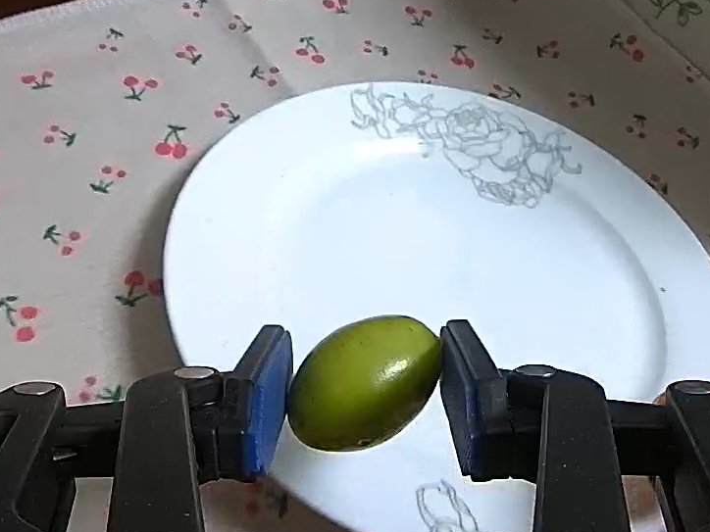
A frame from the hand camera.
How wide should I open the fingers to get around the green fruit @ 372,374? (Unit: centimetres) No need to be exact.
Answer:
2 cm
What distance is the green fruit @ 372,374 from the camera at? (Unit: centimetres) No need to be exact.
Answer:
13 cm
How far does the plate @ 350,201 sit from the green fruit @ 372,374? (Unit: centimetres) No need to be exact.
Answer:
14 cm
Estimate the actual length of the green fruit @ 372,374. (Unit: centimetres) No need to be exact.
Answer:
3 cm
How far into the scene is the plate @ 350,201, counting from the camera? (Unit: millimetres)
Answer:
267 mm
